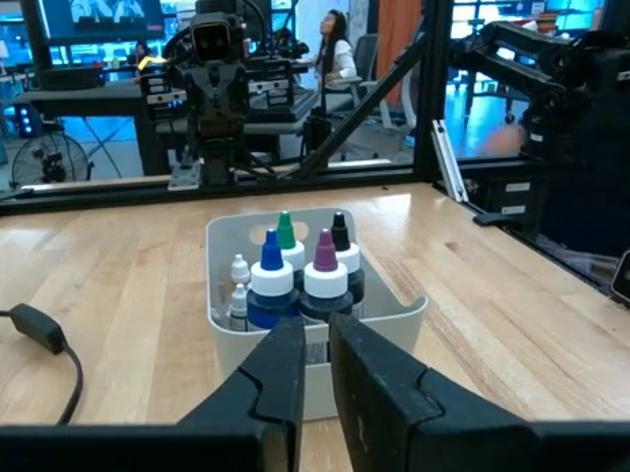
The distance from the fingertips to the white cap @ (347, 257) is 19 centimetres.
